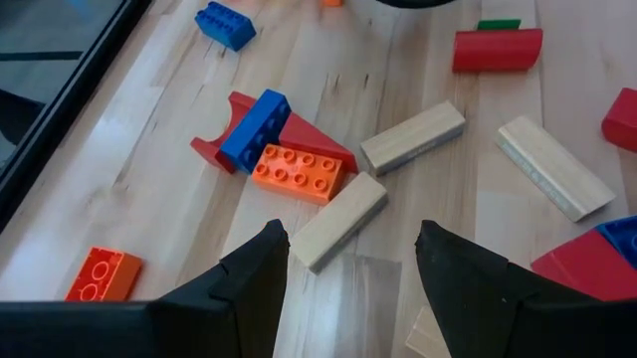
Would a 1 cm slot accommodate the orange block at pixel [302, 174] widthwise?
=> no
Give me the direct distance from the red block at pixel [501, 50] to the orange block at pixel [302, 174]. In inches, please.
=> ~7.1 in
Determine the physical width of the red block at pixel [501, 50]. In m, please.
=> ~0.031 m
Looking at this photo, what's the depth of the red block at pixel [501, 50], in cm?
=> ~24.6 cm
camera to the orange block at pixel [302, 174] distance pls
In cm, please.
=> ~23.3 cm
